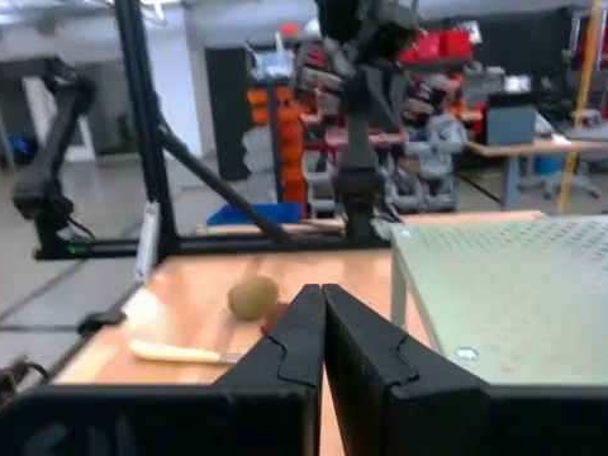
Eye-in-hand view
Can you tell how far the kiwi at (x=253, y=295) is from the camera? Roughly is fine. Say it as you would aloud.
Five hundred twenty-six millimetres
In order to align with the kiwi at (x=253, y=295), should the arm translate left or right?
Left
